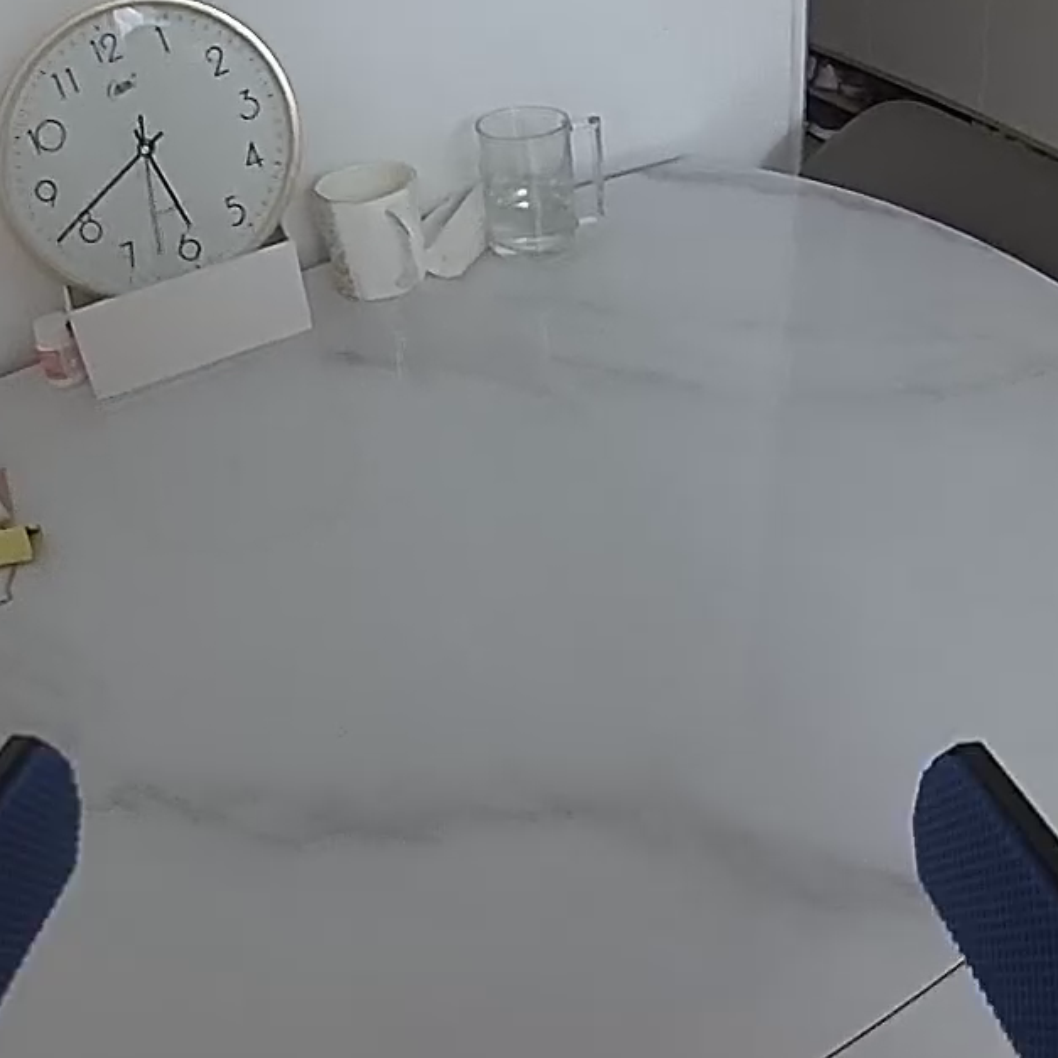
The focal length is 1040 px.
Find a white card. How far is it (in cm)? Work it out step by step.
Pixel: (191, 326)
Edges: (80, 359), (304, 284)
Size in pixels = √((304 - 80)² + (359 - 284)²) = 236 px
True size ≈ 19.3 cm
Depth = focal length × true size / size in pixels = 1040 × 19.3 / 236 = 85.1 cm
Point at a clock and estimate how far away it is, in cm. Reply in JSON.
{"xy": [147, 135], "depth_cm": 78.5}
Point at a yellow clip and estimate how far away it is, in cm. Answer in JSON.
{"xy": [0, 545], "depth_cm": 66.2}
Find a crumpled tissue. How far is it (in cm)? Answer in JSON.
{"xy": [454, 245], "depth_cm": 91.3}
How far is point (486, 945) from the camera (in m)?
0.45
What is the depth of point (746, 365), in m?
0.77
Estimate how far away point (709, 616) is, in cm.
58.8
